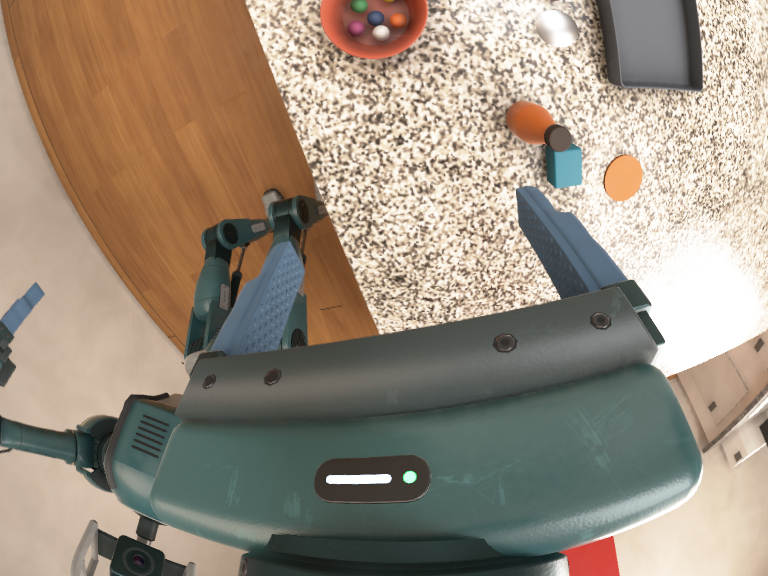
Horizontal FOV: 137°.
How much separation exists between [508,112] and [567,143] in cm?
11.1

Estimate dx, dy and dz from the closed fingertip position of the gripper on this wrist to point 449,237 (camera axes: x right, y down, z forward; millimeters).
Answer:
(92, -50, 334)

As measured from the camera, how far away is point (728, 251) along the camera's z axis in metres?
0.444

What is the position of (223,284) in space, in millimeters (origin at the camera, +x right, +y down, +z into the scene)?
(-473, -10, 869)

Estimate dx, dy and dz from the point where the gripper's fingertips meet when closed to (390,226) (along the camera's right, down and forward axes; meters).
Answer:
(0.001, -0.065, 0.326)

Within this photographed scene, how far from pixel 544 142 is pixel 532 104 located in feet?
0.195

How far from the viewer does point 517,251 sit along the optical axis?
49.3cm

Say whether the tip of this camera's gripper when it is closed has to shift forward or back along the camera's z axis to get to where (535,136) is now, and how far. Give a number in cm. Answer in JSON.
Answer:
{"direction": "forward", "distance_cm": 15.4}

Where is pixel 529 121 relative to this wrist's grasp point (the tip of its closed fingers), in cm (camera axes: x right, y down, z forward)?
(15.5, -16.1, 15.5)

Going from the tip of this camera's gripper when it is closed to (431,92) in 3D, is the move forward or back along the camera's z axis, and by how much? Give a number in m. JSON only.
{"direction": "forward", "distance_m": 0.198}

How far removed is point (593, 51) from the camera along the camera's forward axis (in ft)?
0.920

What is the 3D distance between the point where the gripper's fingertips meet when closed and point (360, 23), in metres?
0.302

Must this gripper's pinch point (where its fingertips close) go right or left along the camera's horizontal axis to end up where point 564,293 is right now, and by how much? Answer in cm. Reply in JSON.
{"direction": "right", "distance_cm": 5.2}

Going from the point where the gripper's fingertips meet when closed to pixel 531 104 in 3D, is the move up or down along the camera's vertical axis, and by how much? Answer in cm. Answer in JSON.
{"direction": "up", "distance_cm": 19.1}

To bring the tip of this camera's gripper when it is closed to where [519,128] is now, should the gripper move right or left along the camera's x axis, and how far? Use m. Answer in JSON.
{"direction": "right", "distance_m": 0.151}

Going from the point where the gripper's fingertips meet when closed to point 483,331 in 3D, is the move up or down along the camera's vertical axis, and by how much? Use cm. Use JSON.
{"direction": "down", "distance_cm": 3.6}

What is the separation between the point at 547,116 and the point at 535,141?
1.34 inches

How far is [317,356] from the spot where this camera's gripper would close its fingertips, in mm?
94

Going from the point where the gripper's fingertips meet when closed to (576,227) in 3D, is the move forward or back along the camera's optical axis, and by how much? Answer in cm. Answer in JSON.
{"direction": "back", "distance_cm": 5.2}

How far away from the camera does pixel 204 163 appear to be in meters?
1.256
